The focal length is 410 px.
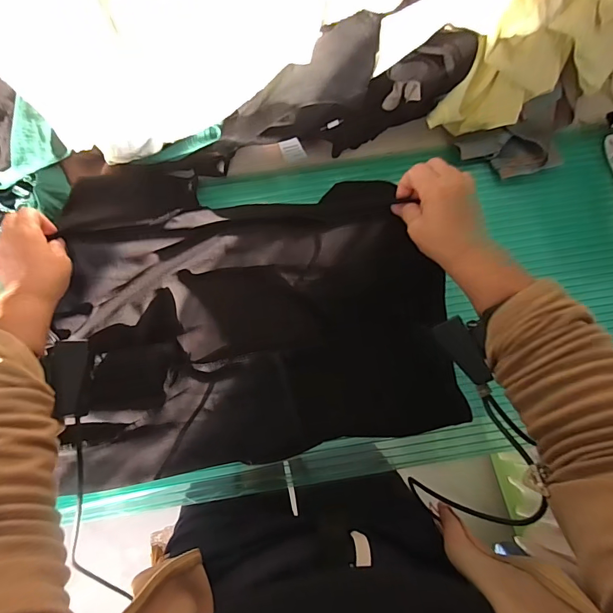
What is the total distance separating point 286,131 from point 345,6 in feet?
0.484

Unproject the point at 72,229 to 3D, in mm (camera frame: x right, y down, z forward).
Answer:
(-278, -91, 455)

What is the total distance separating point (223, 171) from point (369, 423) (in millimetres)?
380

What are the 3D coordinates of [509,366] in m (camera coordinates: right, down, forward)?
(0.176, 0.056, 0.390)

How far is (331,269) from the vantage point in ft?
1.670

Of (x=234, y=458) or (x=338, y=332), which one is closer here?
(x=234, y=458)

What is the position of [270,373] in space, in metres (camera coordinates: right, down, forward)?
(-0.043, 0.077, 0.451)

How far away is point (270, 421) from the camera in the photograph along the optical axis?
44.4 cm

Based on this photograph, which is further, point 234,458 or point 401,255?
point 401,255

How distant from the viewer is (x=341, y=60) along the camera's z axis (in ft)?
1.518

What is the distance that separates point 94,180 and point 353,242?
12.82 inches

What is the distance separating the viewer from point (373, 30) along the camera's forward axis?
455mm

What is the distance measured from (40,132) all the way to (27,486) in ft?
1.311

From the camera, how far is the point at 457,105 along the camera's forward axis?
1.759 feet

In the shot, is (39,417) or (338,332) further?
(338,332)

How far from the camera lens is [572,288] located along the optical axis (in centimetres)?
70.0

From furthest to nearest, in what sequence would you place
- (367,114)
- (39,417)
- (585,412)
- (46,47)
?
(367,114)
(46,47)
(585,412)
(39,417)

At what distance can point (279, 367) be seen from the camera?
1.485ft

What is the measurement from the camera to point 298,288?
50.4cm

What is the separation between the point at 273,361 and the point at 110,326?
211mm

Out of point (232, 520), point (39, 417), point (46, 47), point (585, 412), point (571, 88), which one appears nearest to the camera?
point (39, 417)

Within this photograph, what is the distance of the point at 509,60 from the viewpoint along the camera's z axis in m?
0.520

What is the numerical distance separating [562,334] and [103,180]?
506 mm
